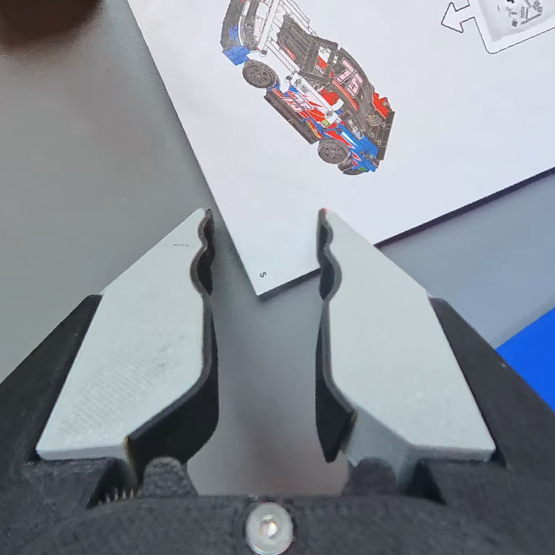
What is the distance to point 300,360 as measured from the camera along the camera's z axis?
0.166 metres

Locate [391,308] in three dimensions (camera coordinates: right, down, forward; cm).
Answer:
(2.6, 0.6, 9.2)

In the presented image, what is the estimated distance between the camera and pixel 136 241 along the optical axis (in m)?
0.155

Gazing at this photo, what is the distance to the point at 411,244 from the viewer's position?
16.2 centimetres

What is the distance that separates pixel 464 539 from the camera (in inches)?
2.05

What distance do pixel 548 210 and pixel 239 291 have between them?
129mm

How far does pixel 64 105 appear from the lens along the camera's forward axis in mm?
146

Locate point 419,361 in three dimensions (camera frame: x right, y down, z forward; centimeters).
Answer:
(2.7, 1.5, 8.0)

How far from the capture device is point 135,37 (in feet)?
0.471

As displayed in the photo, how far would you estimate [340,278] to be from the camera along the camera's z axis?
0.330ft

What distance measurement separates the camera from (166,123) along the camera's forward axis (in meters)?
0.149

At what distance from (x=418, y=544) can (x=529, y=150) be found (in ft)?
0.521

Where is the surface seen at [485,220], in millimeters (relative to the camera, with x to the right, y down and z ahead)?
(83, -24, 163)

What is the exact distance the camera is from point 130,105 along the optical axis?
14.7cm
